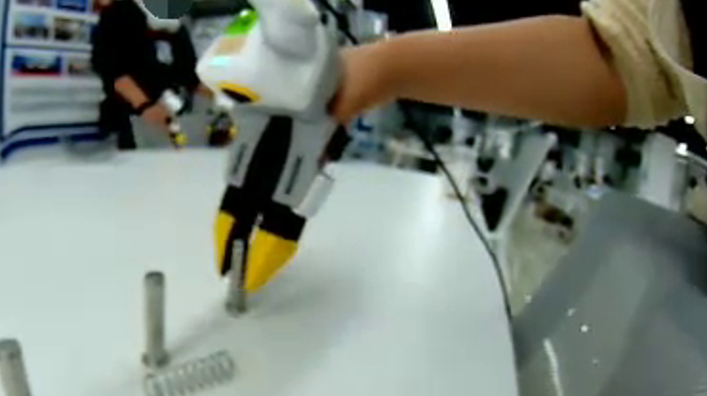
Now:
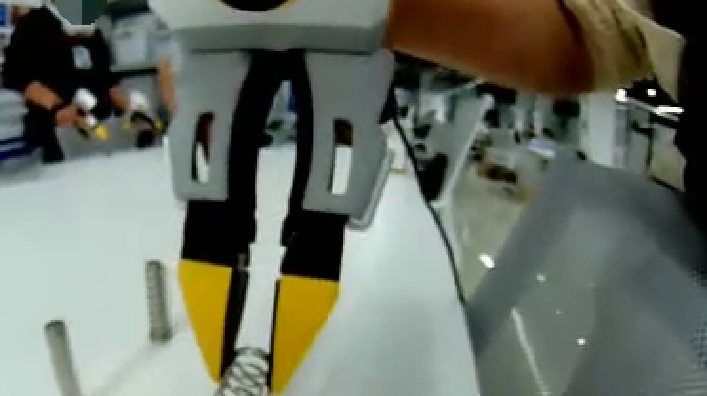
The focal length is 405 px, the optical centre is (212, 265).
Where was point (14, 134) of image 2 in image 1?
[88, 118]
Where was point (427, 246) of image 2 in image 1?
[479, 267]
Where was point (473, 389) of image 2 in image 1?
[512, 391]
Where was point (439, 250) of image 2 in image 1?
[489, 271]
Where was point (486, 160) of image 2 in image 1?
[546, 202]
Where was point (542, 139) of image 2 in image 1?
[601, 186]
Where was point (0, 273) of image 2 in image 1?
[79, 239]
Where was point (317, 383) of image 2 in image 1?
[375, 366]
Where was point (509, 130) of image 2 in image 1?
[570, 173]
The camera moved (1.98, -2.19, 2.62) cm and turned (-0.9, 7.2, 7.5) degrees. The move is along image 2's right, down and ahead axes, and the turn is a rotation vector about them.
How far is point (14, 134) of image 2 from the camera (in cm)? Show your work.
In image 1: (88, 118)
Lens distortion: too large to triangulate
Estimated depth: about 222.2 cm
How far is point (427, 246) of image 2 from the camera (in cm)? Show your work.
In image 1: (479, 267)
Lens distortion: too large to triangulate
Estimated depth: about 46.4 cm
